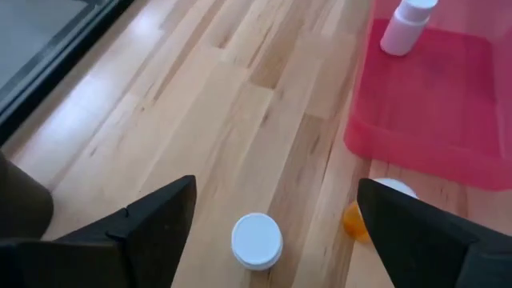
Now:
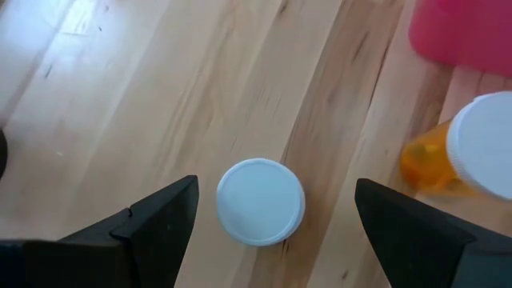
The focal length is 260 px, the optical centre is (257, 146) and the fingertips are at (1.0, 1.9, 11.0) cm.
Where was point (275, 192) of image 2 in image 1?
[266, 233]
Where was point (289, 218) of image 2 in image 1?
[272, 251]
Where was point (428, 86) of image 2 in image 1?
[357, 171]
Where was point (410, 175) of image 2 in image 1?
[349, 229]
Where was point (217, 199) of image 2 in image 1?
[232, 239]
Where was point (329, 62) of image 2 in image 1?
[295, 154]
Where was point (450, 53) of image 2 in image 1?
[369, 150]
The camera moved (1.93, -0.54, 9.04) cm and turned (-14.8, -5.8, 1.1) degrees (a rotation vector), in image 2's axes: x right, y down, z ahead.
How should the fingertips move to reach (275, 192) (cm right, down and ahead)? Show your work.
Same point in image 1: (266, 233)
Lens distortion: small
With the camera's turn undone = (266, 233) rotated by (14.8, 5.8, -1.1) degrees = (293, 163)
Disparity in y = 163 - 192 = -29 px
Pixels from centre = 163 - 146 = 17 px
Depth = (focal length · move down - pixels from centre · move ahead) / disparity = (260 · (-0.54) - 17 · 9.04) / (-29) = (-140.4 - 153.68) / (-29) = -294.08 / (-29) = 10.1 cm
Right of the camera = (x - centre x) · depth / focal length = (275 - 257) · 10.1 / 260 = 0.7 cm
Down from the camera = (y - centre y) · depth / focal length = (192 - 146) · 10.1 / 260 = 1.8 cm
Offset = (right, down, depth) - fingertips = (0.7, 1.8, 10.1) - (1.0, 1.9, 11.0) = (-0.3, -0.1, -0.9) cm
Between the fingers? yes
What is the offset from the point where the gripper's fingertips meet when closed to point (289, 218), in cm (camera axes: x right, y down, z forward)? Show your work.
Same point in image 1: (272, 251)
Lens distortion: small
With the camera's turn undone = (272, 251) rotated by (14.8, 5.8, -1.1) degrees = (298, 179)
Disparity in y = 179 - 218 = -39 px
Pixels from centre = 179 - 146 = 33 px
Depth = (focal length · move down - pixels from centre · move ahead) / disparity = (260 · (-0.54) - 33 · 9.04) / (-39) = (-140.4 - 298.32) / (-39) = -438.72 / (-39) = 11.2 cm
Right of the camera = (x - centre x) · depth / focal length = (289 - 257) · 11.2 / 260 = 1.4 cm
Down from the camera = (y - centre y) · depth / focal length = (218 - 146) · 11.2 / 260 = 3.1 cm
Offset = (right, down, depth) - fingertips = (1.4, 3.1, 11.2) - (1.0, 1.9, 11.0) = (0.4, 1.2, 0.2) cm
Between the fingers? maybe
